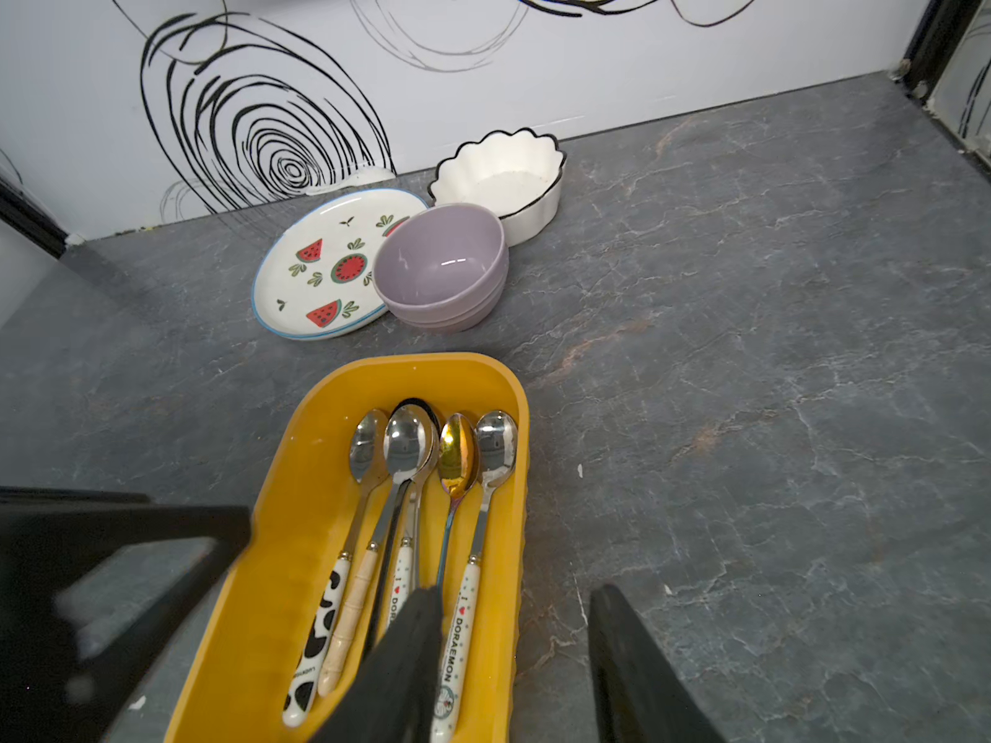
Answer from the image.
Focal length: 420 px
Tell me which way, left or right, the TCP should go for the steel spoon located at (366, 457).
Left.
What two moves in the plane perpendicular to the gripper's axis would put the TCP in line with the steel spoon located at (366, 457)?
Left by 10.9 cm, down by 10.0 cm.
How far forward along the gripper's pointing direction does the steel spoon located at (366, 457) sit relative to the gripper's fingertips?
18.1 cm.
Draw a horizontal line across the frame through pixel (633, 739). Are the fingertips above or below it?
Above.
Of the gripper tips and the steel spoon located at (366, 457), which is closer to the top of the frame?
The steel spoon located at (366, 457).
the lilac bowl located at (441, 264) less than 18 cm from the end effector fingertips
No.
